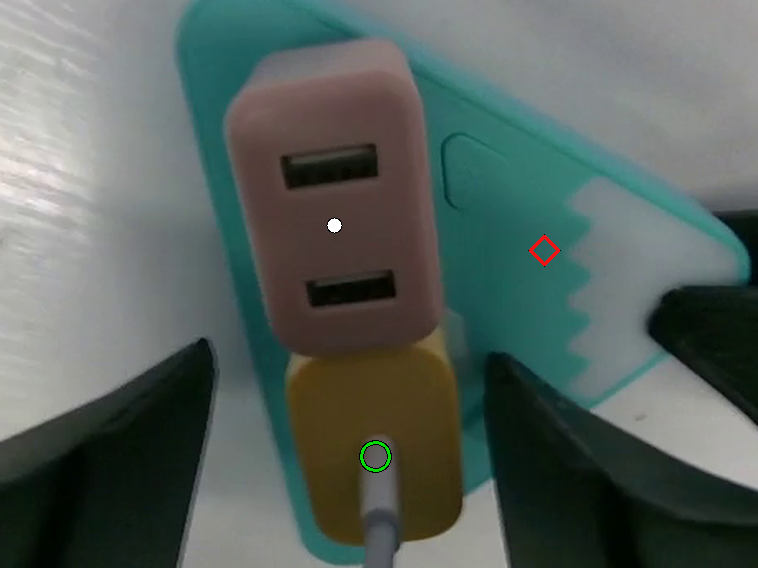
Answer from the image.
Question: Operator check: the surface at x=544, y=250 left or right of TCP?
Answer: Right.

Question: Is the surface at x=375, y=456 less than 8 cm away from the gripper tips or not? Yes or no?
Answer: Yes.

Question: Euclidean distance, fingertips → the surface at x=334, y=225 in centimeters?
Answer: 5.4 cm.

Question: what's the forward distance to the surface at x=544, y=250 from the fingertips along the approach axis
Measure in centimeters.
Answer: 1.4 cm.

